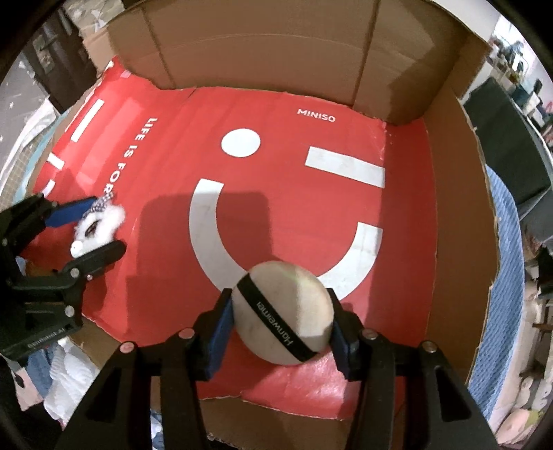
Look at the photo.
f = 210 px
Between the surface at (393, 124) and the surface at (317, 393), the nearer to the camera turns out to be the surface at (317, 393).
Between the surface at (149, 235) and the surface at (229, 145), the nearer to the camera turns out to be the surface at (149, 235).
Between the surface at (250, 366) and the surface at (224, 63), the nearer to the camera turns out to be the surface at (250, 366).
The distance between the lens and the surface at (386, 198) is 144 millimetres.
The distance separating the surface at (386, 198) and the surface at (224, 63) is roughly 199 millimetres.
